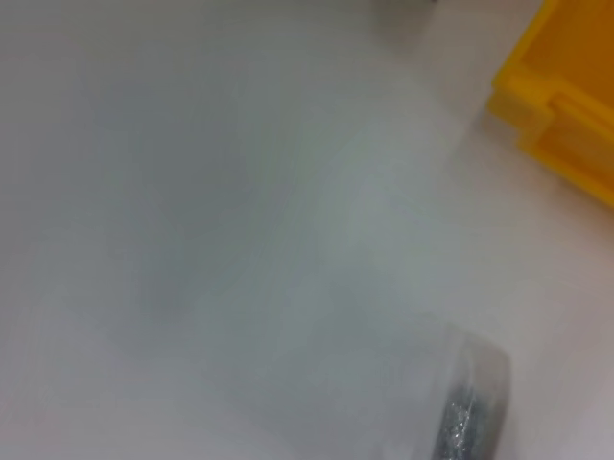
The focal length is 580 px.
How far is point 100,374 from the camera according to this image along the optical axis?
8.10 inches

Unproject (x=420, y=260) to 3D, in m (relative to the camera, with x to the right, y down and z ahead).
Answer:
(0.037, 0.010, 0.201)

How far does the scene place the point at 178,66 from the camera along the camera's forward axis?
0.213 metres

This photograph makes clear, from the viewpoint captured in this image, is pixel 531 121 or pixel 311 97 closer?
pixel 531 121

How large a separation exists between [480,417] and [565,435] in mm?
28

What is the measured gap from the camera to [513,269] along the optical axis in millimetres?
198

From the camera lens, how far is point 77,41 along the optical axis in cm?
21.6

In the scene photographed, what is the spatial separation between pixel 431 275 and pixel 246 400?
0.253 feet

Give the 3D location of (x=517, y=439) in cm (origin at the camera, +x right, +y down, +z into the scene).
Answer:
(6.7, 6.9, 19.4)

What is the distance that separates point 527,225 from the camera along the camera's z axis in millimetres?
199

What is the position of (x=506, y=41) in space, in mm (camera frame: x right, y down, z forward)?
(67, -66, 205)

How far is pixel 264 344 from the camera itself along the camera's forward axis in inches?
7.97

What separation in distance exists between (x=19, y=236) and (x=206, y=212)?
0.069 meters

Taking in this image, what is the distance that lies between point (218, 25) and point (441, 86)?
0.275 feet

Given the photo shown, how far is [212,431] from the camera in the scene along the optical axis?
201 millimetres

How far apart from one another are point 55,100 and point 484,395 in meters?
0.185

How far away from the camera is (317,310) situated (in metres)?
0.202

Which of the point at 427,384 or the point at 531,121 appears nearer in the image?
the point at 531,121

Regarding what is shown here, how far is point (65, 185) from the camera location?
0.697 feet

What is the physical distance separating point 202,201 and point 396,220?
6.9 centimetres
